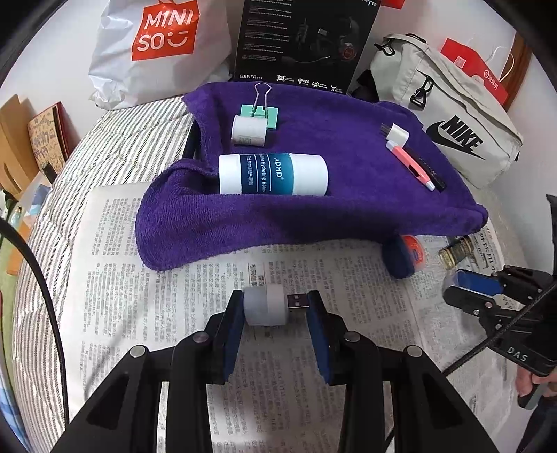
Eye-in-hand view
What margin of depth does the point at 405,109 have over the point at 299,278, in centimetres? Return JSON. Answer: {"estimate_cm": 12.1}
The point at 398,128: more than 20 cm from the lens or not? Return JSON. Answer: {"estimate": true}
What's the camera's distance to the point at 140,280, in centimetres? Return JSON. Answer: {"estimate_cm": 12.0}
